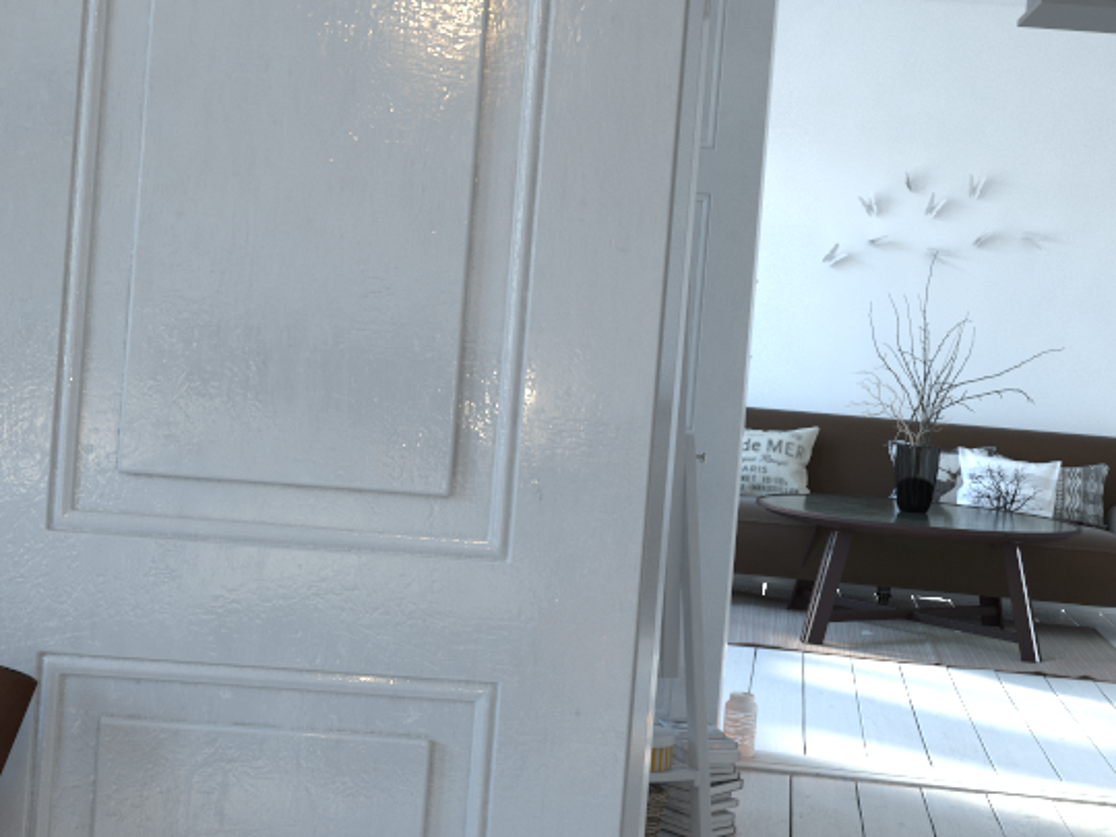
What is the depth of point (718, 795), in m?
4.161
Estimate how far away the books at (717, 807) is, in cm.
416.7
